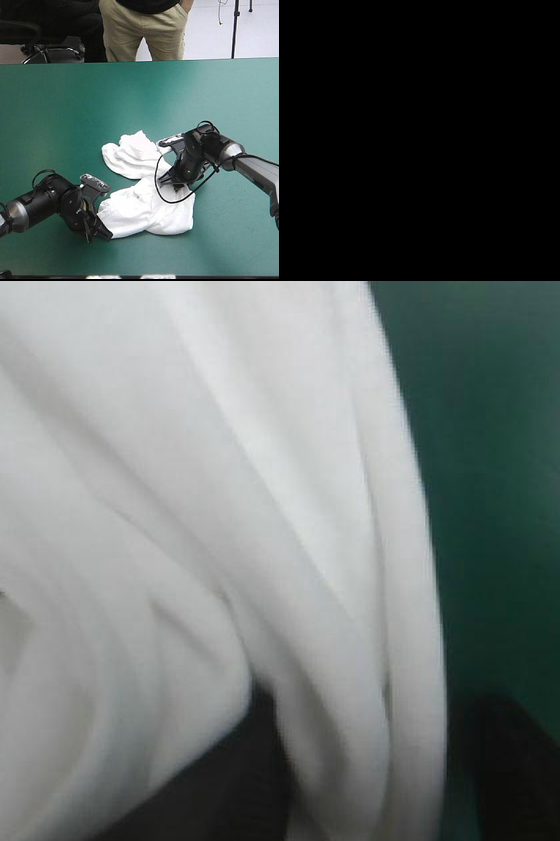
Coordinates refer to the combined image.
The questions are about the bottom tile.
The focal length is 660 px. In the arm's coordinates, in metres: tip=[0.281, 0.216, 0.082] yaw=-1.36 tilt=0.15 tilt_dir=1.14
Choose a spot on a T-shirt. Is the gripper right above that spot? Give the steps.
T-shirt: at (153, 548)
Spot straight below the gripper: (384, 742)
Offset right in the image: about -0.040 m
Offset up in the image: about 0.036 m
Image right, in the arm's axes = (cos(yaw), sin(yaw)) = (cos(-1.36), sin(-1.36)) = (0.209, -0.978)
Image up, in the arm's axes = (-sin(yaw), cos(yaw)) = (0.978, 0.209)
Move = offset right * image right + offset up * image up = -0.040 * (0.209, -0.978) + 0.036 * (0.978, 0.209) = (0.027, 0.047) m
Target = tip + move = (0.281, 0.216) + (0.027, 0.047) = (0.308, 0.263) m
Length of the move = sqrt(0.027^2 + 0.047^2) = 0.054 m
Lined up (within 0.02 m)? 0.054 >= 0.02, so no
